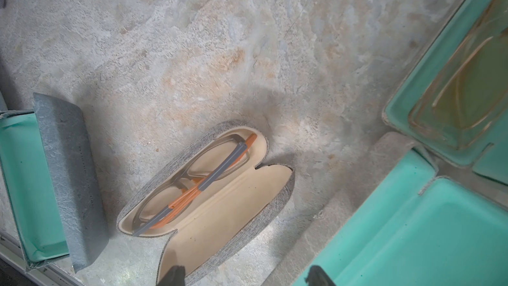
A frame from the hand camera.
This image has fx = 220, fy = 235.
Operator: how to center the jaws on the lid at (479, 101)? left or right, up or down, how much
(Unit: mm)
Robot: right 148 millimeters, up 50 millimeters
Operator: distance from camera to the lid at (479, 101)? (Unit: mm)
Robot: 139 millimeters
